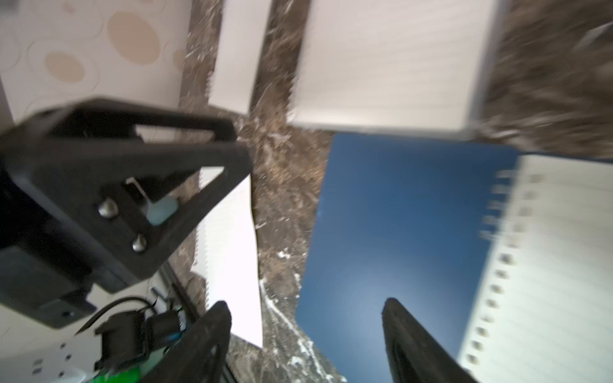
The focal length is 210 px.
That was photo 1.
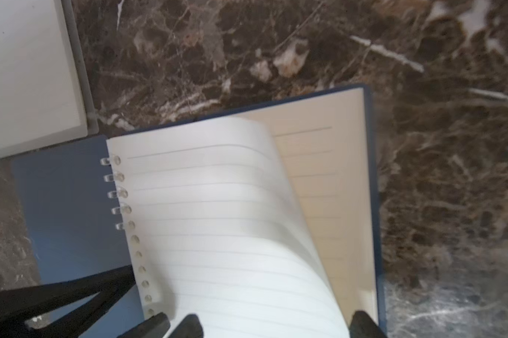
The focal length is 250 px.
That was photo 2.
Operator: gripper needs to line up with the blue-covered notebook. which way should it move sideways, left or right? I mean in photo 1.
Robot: right
